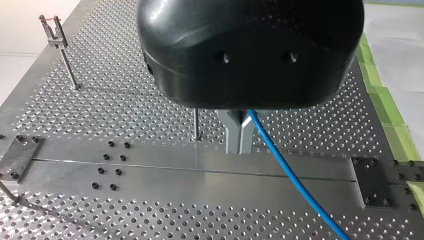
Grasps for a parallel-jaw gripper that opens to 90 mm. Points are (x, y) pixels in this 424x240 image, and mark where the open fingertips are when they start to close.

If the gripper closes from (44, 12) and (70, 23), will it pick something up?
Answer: No

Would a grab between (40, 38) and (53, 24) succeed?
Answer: Yes

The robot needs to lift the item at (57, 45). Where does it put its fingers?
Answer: [[44, 40], [61, 23]]

